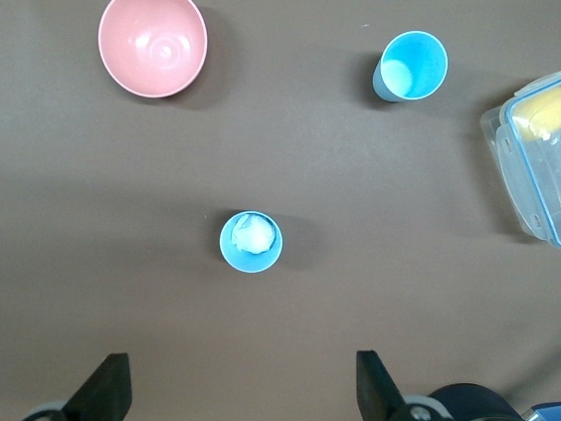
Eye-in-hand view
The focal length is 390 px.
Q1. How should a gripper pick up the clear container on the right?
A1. Grip it firmly by its opposite sides and keep it level, without pulling on the lid.

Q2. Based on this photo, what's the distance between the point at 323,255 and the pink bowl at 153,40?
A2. Roughly 367 mm in a straight line.

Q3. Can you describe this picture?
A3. A robot gripper's dark fingers show at the bottom edge, above a grey-brown surface holding a bowl, two blue cups, one with something white inside, and a clear lidded container.

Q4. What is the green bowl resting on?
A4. The bowl is pink; it's on a grey-brown surface.

